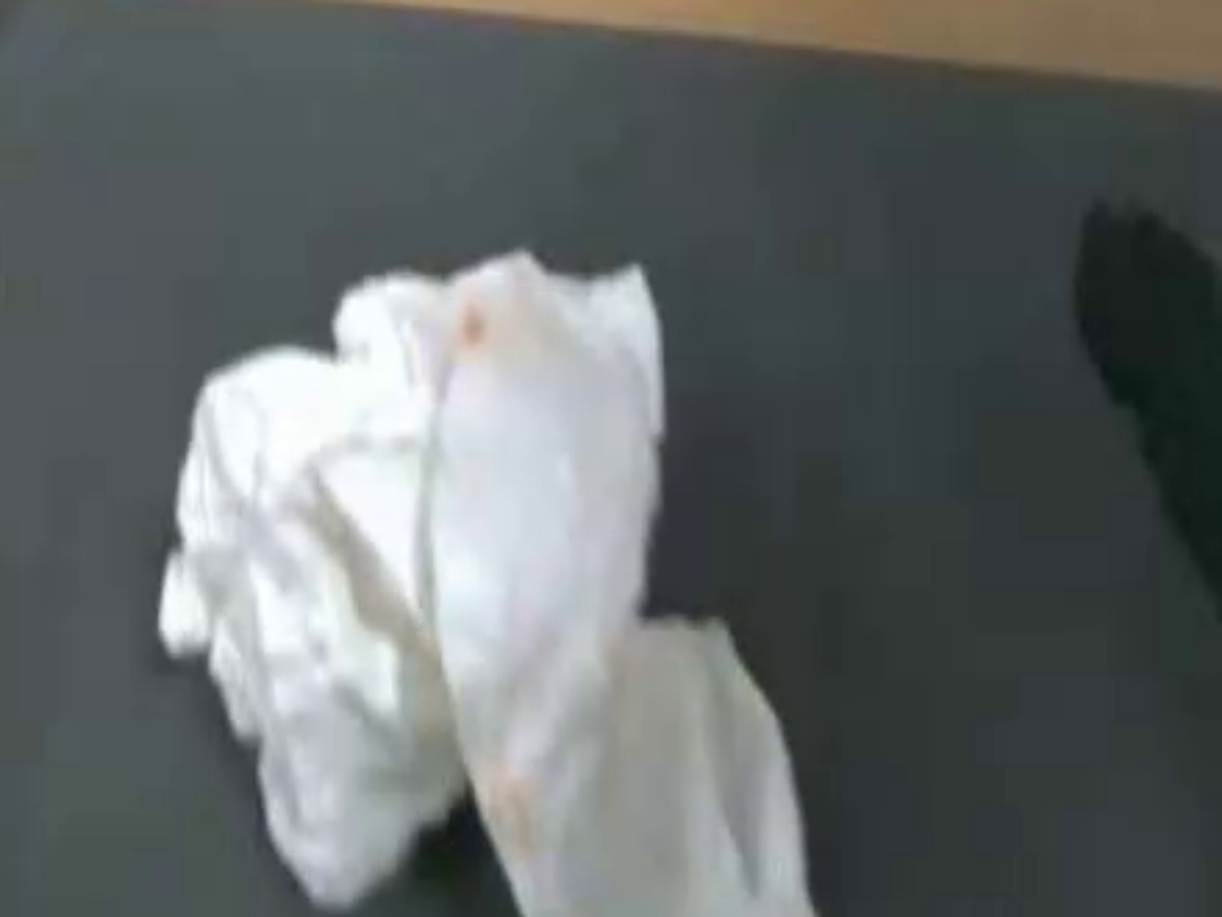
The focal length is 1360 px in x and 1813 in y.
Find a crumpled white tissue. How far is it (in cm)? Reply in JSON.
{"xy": [498, 643], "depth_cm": 12.0}
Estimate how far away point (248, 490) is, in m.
0.133
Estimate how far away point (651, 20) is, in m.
0.223
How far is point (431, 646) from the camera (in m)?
0.123
